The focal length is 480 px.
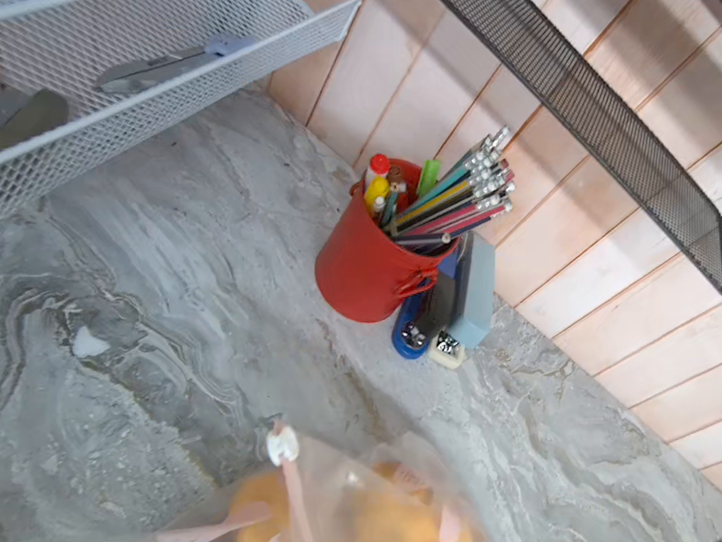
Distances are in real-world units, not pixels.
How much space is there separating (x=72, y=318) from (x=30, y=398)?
5.5cm

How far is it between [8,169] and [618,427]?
584mm

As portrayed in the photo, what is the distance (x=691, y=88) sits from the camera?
346 mm

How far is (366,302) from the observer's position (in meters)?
0.437

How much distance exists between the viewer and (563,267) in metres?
0.504

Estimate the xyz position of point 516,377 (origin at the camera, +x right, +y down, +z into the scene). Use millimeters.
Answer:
(173, 112, 503)

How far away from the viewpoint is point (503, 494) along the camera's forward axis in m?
0.427

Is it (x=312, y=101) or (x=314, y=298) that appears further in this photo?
(x=312, y=101)

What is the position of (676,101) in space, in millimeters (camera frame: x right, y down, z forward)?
(262, -134, 356)

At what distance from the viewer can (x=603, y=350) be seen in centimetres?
53.6

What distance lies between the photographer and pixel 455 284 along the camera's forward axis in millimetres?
470

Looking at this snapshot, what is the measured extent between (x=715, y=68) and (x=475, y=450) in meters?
0.371

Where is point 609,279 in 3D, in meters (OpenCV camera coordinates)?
(0.276, 0.009, 0.485)

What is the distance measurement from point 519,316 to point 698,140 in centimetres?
26.3

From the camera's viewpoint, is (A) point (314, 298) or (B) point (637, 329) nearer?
(A) point (314, 298)

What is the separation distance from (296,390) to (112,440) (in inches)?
4.80

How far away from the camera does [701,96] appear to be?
34.5cm

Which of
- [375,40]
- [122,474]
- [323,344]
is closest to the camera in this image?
[122,474]

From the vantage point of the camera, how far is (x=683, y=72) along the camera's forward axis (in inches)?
13.50

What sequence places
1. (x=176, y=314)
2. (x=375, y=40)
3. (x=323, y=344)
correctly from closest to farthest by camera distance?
1. (x=176, y=314)
2. (x=323, y=344)
3. (x=375, y=40)

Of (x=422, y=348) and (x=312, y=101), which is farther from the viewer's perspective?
(x=312, y=101)

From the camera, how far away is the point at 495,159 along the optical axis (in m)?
0.355

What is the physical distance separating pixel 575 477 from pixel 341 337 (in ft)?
0.942
